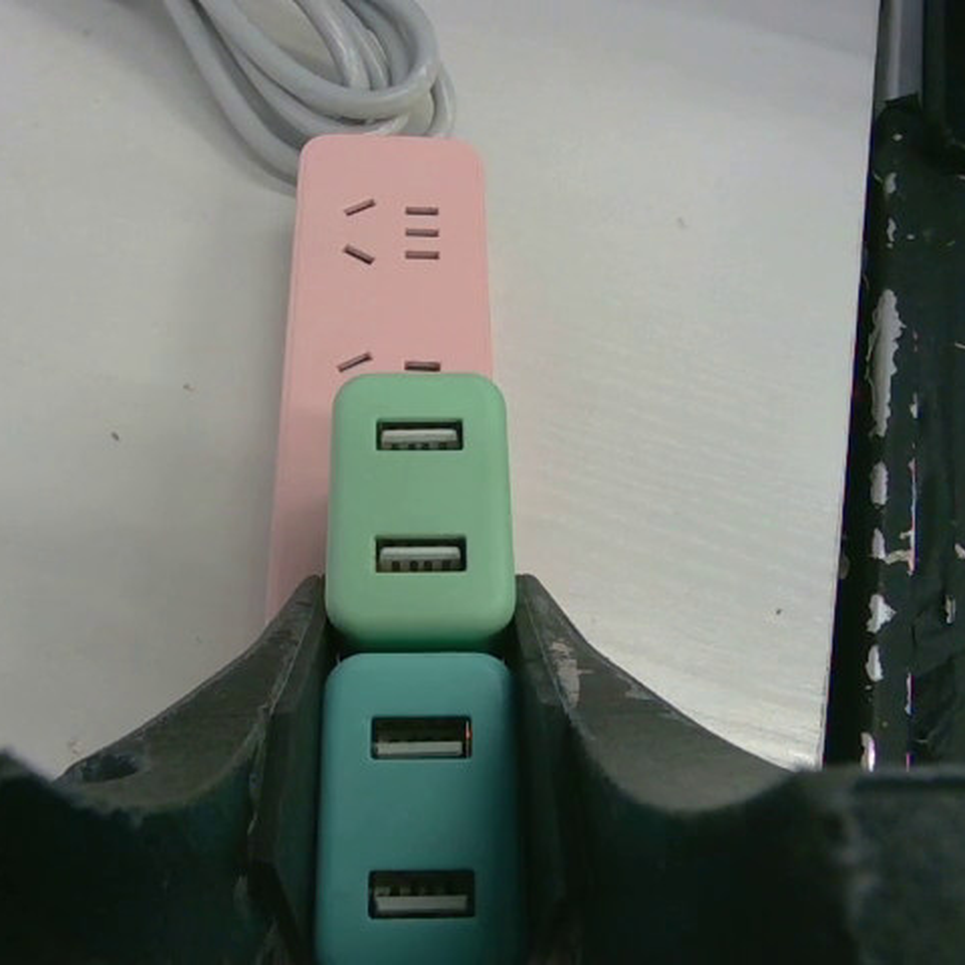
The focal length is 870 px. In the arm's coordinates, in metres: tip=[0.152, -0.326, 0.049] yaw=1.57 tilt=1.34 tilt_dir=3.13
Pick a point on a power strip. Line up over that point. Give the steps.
Power strip: pixel (391, 240)
Going straight down, the gripper lands at: (426, 593)
Error right in the image ≈ -0.007 m
Error up in the image ≈ 0.087 m
Image right, in the arm's axes = (cos(yaw), sin(yaw)) = (cos(1.57), sin(1.57)) = (0.001, 1.000)
Image up, in the arm's axes = (-sin(yaw), cos(yaw)) = (-1.000, 0.001)
Move = error right × image right + error up × image up = -0.007 × (0.001, 1.000) + 0.087 × (-1.000, 0.001) = (-0.087, -0.007) m
Target = tip + move = (0.152, -0.326) + (-0.087, -0.007) = (0.065, -0.333) m
Distance to move = √((-0.087)² + (-0.007)²) = 0.087 m
Lined up already (within 0.02 m)? 0.087 ≥ 0.02, so no
